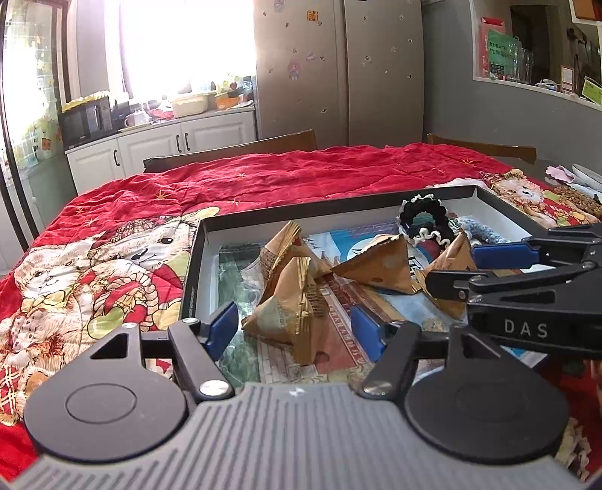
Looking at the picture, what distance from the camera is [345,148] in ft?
1.801

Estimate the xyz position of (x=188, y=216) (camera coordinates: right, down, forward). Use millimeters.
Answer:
(-141, -30, 342)

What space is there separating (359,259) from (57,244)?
404 millimetres

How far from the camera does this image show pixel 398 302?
19.0 cm

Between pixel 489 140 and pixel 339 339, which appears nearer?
pixel 339 339

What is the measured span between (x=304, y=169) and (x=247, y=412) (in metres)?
0.437

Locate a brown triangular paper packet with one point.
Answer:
[450,264]

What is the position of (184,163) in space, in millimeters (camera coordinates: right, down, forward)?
(-292, -196, 664)

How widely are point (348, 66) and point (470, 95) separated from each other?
622 mm

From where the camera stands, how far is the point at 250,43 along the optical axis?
3.743 ft

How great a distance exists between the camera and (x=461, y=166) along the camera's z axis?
0.459 meters

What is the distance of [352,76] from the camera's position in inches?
47.54

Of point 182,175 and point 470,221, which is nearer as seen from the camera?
point 470,221

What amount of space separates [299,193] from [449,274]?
0.256m

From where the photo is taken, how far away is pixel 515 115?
813 millimetres

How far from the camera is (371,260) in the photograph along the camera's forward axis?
18.8cm

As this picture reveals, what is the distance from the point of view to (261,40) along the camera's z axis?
104.9 cm
